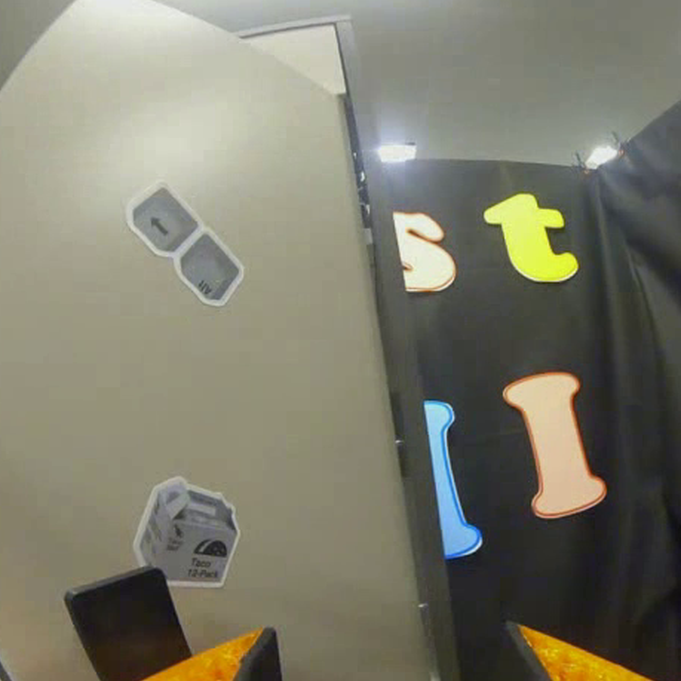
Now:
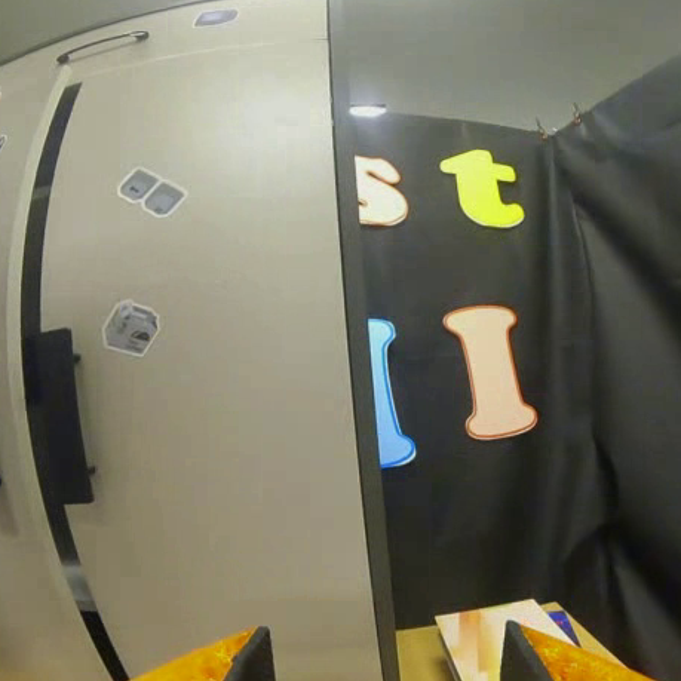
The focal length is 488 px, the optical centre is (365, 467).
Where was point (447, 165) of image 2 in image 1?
[491, 214]
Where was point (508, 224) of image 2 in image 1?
[561, 277]
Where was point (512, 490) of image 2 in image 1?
[581, 565]
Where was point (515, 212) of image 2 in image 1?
[568, 263]
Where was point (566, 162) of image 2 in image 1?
[613, 200]
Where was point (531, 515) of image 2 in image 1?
[603, 585]
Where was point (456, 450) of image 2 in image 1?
[524, 527]
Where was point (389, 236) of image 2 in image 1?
[438, 302]
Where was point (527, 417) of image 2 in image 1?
[595, 490]
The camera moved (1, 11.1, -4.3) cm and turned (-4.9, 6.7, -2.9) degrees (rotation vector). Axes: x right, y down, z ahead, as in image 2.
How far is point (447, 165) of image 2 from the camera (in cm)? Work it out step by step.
In image 1: (491, 214)
Lens distortion: too large to triangulate
Depth by eye ≈ 95.9 cm
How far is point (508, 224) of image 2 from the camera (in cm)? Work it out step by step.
In image 1: (561, 277)
Lens distortion: too large to triangulate
Depth by eye ≈ 101.5 cm
